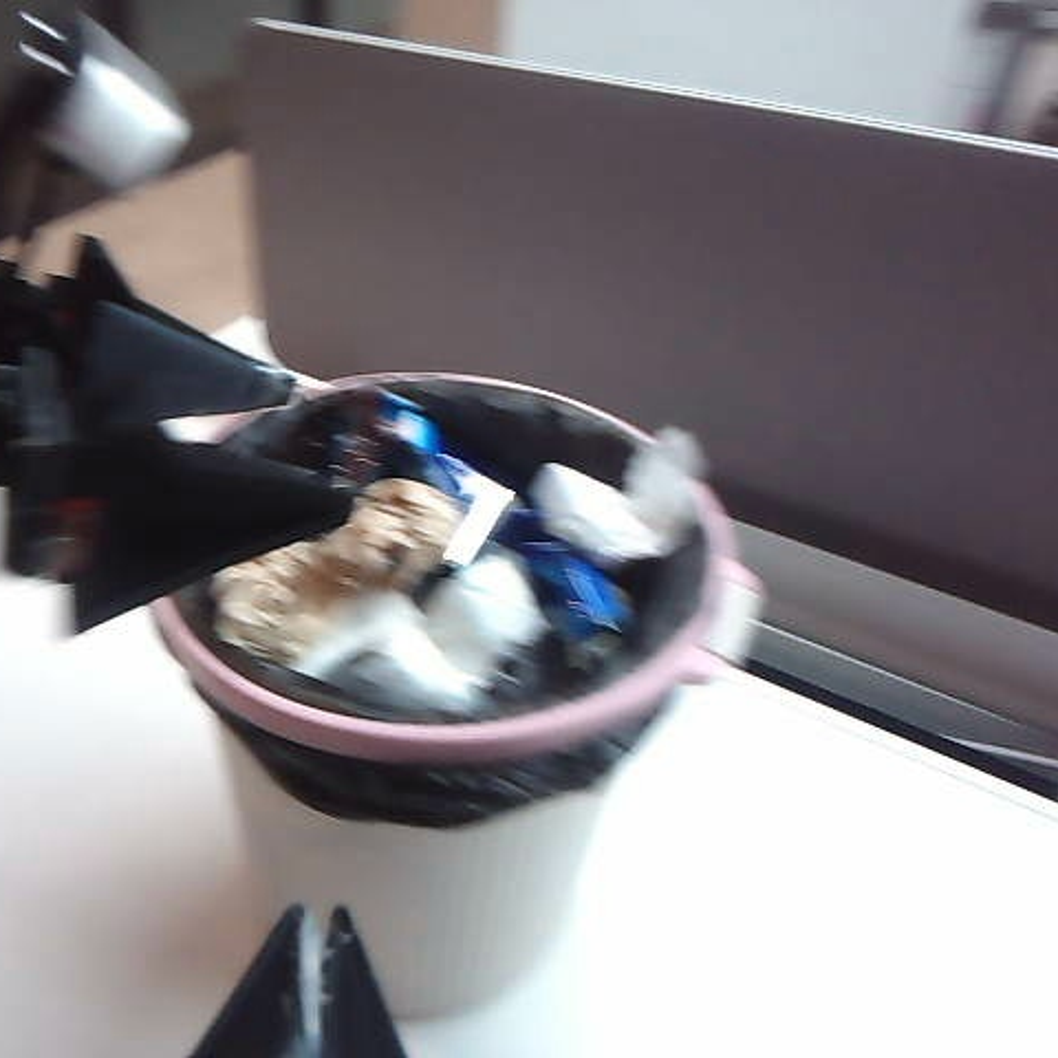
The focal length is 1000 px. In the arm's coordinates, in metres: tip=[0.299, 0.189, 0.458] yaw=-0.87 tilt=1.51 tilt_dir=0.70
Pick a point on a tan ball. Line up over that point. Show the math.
Tan ball: pixel (351, 554)
Spot straight below the gripper: below the image
Offset right in the image ~ -0.023 m
Offset up in the image ~ 0.268 m
Image right, in the arm's axes = (cos(yaw), sin(yaw)) = (cos(-0.87), sin(-0.87)) = (0.645, -0.764)
Image up, in the arm's axes = (-sin(yaw), cos(yaw)) = (0.764, 0.645)
Move = offset right * image right + offset up * image up = -0.023 * (0.645, -0.764) + 0.268 * (0.764, 0.645) = (0.190, 0.190) m
Target = tip + move = (0.299, 0.189) + (0.190, 0.190) = (0.489, 0.379) m
Distance to move = sqrt(0.190**2 + 0.190**2) = 0.269 m
Lined up already (within 0.02 m)? 0.269 >= 0.02, so no
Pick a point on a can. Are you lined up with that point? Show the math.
Can: pixel (415, 884)
Spot straight below the gripper: below the image
Offset right in the image ~ -0.001 m
Offset up in the image ~ 0.204 m
Image right, in the arm's axes = (cos(yaw), sin(yaw)) = (cos(-0.87), sin(-0.87)) = (0.645, -0.764)
Image up, in the arm's axes = (-sin(yaw), cos(yaw)) = (0.764, 0.645)
Move = offset right * image right + offset up * image up = -0.001 * (0.645, -0.764) + 0.204 * (0.764, 0.645) = (0.155, 0.132) m
Target = tip + move = (0.299, 0.189) + (0.155, 0.132) = (0.454, 0.321) m
Distance to move = sqrt(0.155**2 + 0.132**2) = 0.204 m
Lined up (within 0.02 m)? 0.204 >= 0.02, so no
